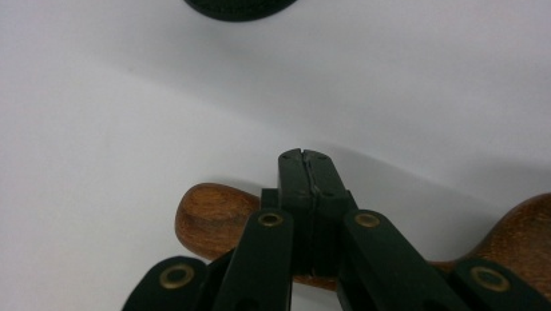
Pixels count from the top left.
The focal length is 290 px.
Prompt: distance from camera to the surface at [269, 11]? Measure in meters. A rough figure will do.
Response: About 0.14 meters

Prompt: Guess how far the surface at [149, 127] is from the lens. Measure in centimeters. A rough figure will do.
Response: About 14 centimeters

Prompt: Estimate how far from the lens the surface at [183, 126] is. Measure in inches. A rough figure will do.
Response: About 6 inches

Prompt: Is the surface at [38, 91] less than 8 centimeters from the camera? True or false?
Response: False

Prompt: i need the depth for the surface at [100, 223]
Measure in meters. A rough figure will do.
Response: About 0.14 meters

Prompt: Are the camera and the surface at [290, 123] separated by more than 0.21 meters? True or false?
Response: False

